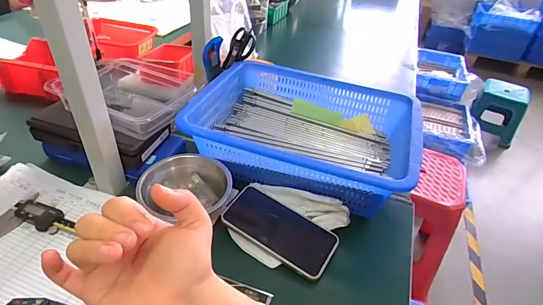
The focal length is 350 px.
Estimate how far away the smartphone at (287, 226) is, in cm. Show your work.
Edge pixels: (229, 203), (329, 260)
Actual size across the line of sight ≈ 15.9 cm
Apparent size = √((329 - 229)² + (260 - 203)²) = 115 px
Distance = focal length × actual size / apparent size = 350 × 15.9 / 115 = 48.4 cm
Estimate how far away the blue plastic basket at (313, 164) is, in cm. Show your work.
Edge pixels: (178, 113), (420, 171)
Actual size across the line of sight ≈ 41.7 cm
Apparent size = √((420 - 178)² + (171 - 113)²) = 249 px
Distance = focal length × actual size / apparent size = 350 × 41.7 / 249 = 58.6 cm
